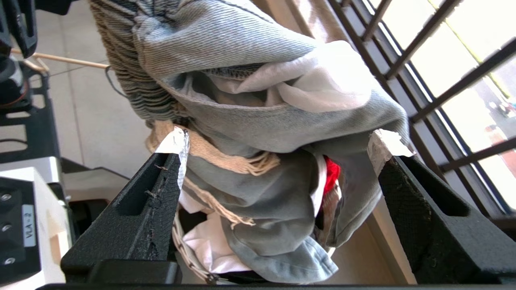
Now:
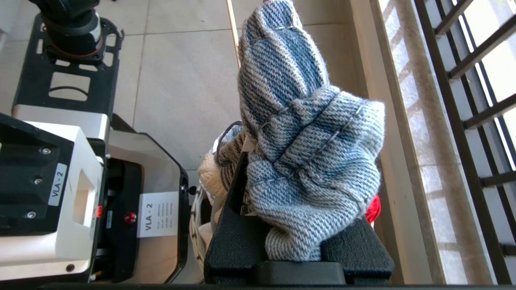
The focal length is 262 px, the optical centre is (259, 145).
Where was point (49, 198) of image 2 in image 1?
[24, 240]
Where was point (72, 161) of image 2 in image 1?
[37, 200]
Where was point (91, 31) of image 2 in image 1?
[11, 76]
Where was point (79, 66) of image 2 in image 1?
[7, 115]
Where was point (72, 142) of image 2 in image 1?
[32, 182]
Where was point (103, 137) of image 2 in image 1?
[58, 179]
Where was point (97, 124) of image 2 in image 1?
[47, 168]
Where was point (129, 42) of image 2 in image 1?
[54, 82]
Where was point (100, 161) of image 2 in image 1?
[62, 204]
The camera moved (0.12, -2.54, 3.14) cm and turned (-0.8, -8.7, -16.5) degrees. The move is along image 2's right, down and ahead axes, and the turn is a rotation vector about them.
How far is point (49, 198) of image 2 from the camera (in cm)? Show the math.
Same point in image 1: (24, 240)
Lens distortion: small
Corrected for the turn = (24, 240) rotated by (0.8, 8.7, 16.5) degrees = (74, 168)
Disparity in y = 168 − 198 = -30 px
Pixels from centre = 168 − 145 = 23 px
Depth = (focal length × move down − pixels from centre × move ahead) ÷ disparity = (262 × (-2.54) − 23 × 3.14) ÷ (-30) = (-665.48 − 72.22) ÷ (-30) = -737.7 ÷ (-30) = 24.6 cm
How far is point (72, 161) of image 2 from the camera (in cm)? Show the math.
Same point in image 1: (37, 200)
Lens distortion: small
Corrected for the turn = (37, 200) rotated by (0.8, 8.7, 16.5) degrees = (93, 138)
Disparity in y = 138 − 161 = -23 px
Pixels from centre = 138 − 145 = -7 px
Depth = (focal length × move down − pixels from centre × move ahead) ÷ disparity = (262 × (-2.54) − (-7) × 3.14) ÷ (-23) = (-665.48 − (-21.98)) ÷ (-23) = -643.5 ÷ (-23) = 28.0 cm
